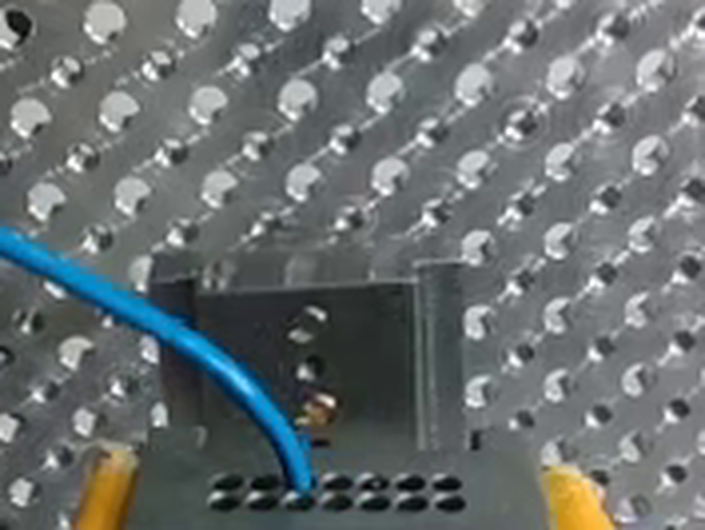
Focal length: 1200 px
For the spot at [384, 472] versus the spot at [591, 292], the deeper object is the spot at [591, 292].
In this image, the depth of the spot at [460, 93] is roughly 0.27 m.
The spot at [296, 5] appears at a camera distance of 0.26 m.
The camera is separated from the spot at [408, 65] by 0.27 m.
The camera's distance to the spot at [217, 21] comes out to 0.26 m.
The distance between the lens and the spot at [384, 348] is 0.14 m.
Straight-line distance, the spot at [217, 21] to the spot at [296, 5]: 0.02 m.
